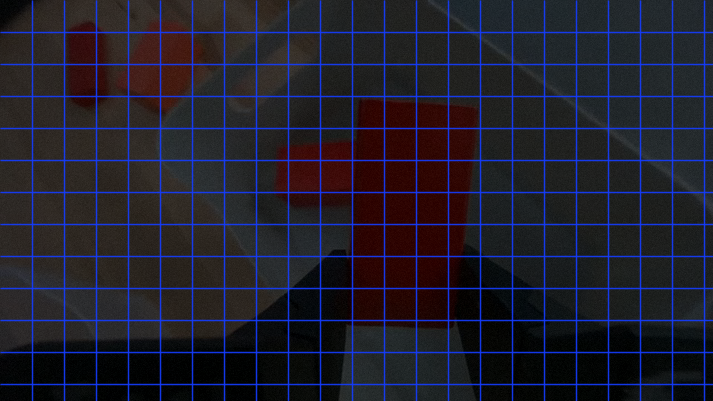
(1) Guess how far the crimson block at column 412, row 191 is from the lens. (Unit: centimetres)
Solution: Roughly 9.1 centimetres from the viewpoint.
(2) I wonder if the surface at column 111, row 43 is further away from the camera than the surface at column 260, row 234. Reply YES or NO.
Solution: YES
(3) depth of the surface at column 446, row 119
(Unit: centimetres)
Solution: 9.0 centimetres.
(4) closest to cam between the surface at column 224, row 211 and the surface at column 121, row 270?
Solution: The surface at column 224, row 211, it seems.
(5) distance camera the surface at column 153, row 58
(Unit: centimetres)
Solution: Estimated at 26.0 centimetres.
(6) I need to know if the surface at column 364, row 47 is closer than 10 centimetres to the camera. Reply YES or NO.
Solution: NO
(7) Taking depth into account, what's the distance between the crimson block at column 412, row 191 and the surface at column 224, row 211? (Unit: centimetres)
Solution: They're about 12.3 centimetres apart.
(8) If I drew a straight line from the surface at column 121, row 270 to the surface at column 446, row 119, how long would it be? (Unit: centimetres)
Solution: roughly 25.1 centimetres
